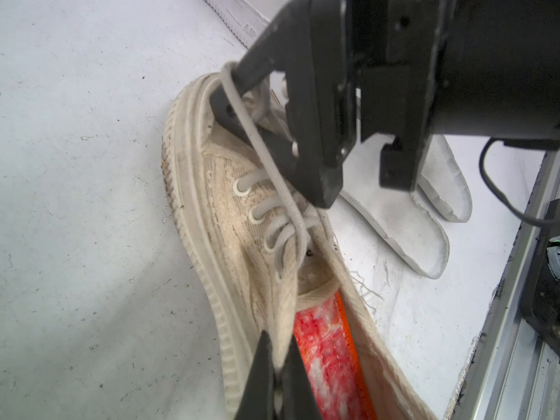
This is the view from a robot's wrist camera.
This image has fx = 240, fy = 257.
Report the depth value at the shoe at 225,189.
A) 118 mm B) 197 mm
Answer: A
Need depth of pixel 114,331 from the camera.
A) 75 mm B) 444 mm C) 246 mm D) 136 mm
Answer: D
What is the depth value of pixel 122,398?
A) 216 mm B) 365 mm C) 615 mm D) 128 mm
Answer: D
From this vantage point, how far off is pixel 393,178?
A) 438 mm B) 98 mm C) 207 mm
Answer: B
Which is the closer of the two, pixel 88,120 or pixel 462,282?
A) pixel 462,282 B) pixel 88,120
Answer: B
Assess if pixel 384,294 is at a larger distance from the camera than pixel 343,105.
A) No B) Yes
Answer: B
